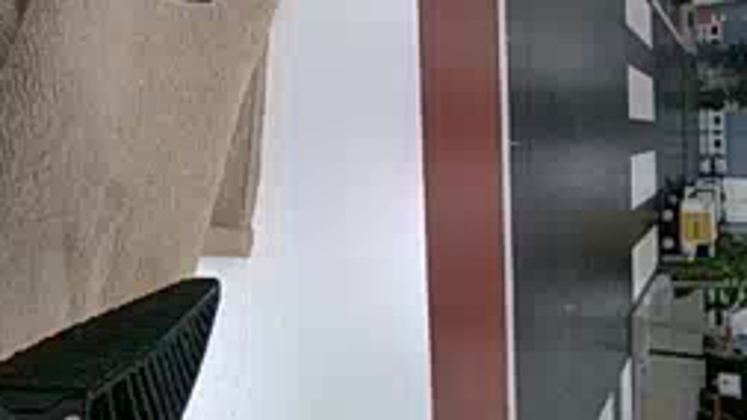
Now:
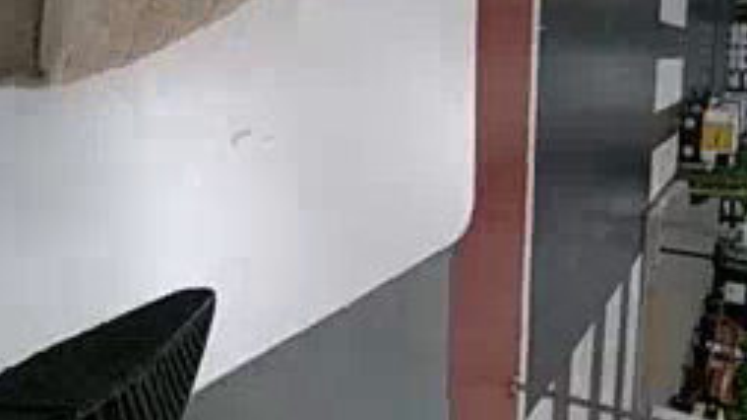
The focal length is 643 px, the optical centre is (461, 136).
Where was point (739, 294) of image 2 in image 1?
[734, 386]
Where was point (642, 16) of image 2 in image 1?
[610, 116]
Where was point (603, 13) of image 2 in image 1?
[572, 118]
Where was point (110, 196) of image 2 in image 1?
out of view
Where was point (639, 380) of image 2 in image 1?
out of view
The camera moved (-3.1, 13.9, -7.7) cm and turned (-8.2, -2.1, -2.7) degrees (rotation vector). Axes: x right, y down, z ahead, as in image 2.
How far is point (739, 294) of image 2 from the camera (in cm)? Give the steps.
Match in image 1: (734, 386)
Lens distortion: small
Corrected for the turn = (734, 386) rotated by (8.2, 2.1, 2.7) degrees = (739, 301)
Shift in y = 301 - 294 = 7 px, too small to triangulate
Estimated depth ≈ 1305.5 cm
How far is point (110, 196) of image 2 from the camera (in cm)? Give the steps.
Match in image 1: out of view, so can't triangulate
Estimated depth ≈ 30.1 cm
